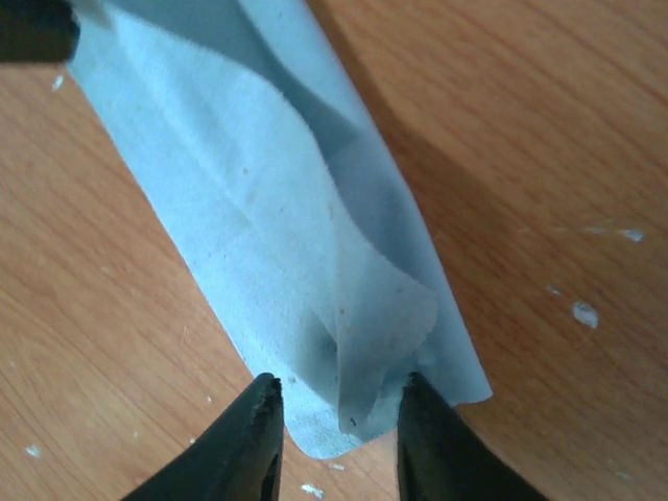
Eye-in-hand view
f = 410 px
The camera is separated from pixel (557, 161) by 8.1 centimetres.
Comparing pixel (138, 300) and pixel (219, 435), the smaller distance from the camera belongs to pixel (219, 435).
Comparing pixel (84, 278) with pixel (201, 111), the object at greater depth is pixel (84, 278).
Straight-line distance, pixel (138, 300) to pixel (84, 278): 2.1 centimetres.
